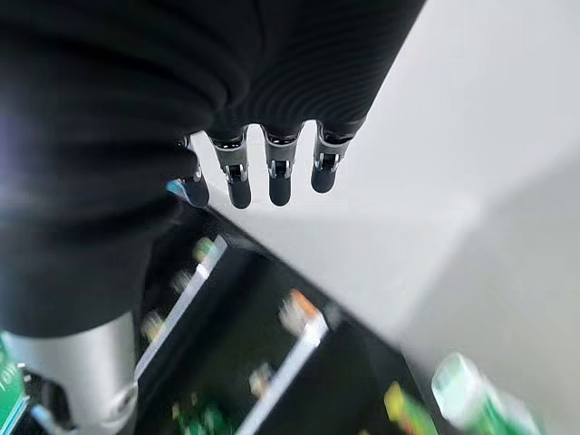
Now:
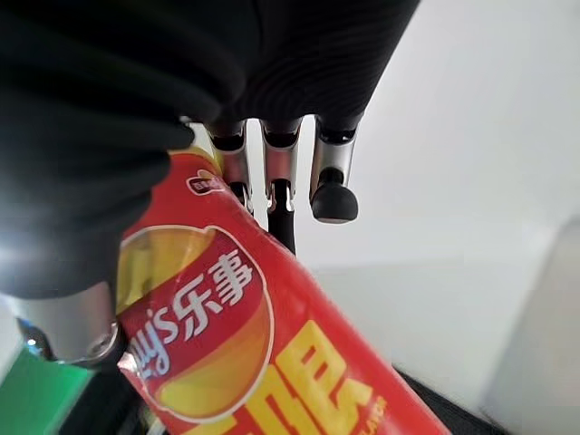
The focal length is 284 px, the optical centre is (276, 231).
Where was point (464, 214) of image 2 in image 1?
[425, 200]
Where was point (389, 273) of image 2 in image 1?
[357, 236]
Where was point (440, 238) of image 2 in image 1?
[402, 216]
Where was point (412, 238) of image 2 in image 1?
[380, 213]
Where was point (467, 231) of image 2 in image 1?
[424, 213]
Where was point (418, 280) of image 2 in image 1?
[378, 244]
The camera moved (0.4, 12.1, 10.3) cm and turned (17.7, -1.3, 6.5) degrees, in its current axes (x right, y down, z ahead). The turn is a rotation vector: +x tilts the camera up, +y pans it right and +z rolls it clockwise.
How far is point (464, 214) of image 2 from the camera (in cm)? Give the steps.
In image 1: (425, 200)
Lens distortion: small
With the camera's turn undone = (425, 200) rotated by (-17.7, 1.3, -6.5) degrees = (435, 271)
Shift in y = 271 - 214 = 57 px
Pixels from centre = 271 - 231 = 40 px
Depth = (focal length * move down - pixels from centre * move ahead) / shift = (284 * 12.1 - 40 * 10.3) / 57 = (3436.4 - 412) / 57 = 3024.4 / 57 = 53.1 cm
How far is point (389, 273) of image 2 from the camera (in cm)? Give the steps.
In image 1: (357, 236)
Lens distortion: small
With the camera's turn undone = (357, 236) rotated by (-17.7, 1.3, -6.5) degrees = (374, 317)
Shift in y = 317 - 273 = 44 px
Pixels from centre = 317 - 231 = 86 px
Depth = (focal length * move down - pixels from centre * move ahead) / shift = (284 * 12.1 - 86 * 10.3) / 44 = (3436.4 - 885.8) / 44 = 2550.6 / 44 = 58.0 cm
